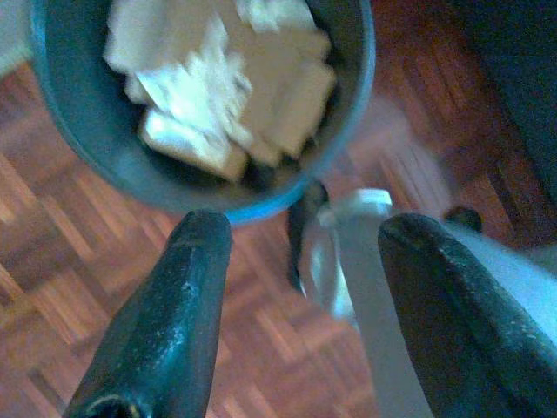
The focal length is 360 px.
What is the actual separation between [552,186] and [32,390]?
102.2 cm

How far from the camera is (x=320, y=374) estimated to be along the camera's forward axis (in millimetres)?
675

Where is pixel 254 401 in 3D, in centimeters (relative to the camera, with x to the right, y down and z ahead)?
(-4.8, 36.9, 67.3)

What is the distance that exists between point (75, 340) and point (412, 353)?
0.716 metres

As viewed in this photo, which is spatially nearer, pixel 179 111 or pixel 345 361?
pixel 179 111

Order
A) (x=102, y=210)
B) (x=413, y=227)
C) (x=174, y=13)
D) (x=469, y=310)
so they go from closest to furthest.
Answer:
(x=469, y=310), (x=413, y=227), (x=174, y=13), (x=102, y=210)

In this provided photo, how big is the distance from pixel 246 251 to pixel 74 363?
383 mm

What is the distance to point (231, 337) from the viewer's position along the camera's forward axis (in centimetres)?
65.1

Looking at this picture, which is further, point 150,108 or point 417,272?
point 150,108

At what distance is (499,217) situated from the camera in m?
0.653

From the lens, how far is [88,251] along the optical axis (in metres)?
0.616

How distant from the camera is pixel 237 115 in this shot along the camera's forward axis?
1.463ft

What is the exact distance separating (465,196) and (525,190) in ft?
0.386

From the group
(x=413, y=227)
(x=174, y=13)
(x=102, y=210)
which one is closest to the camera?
(x=413, y=227)

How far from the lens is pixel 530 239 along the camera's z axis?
66.2 cm

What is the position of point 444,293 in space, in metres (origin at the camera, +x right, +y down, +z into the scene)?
(0.031, 0.016, 0.066)

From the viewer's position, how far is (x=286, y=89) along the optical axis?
0.448 meters

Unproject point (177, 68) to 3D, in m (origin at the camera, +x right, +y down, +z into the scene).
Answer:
(-0.123, -0.171, 0.420)

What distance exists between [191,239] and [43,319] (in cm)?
71.1

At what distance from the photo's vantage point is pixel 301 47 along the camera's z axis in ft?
1.428

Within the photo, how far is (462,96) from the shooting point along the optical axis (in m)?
0.619

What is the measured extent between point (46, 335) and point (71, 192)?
26.9 centimetres

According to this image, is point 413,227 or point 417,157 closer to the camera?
point 413,227
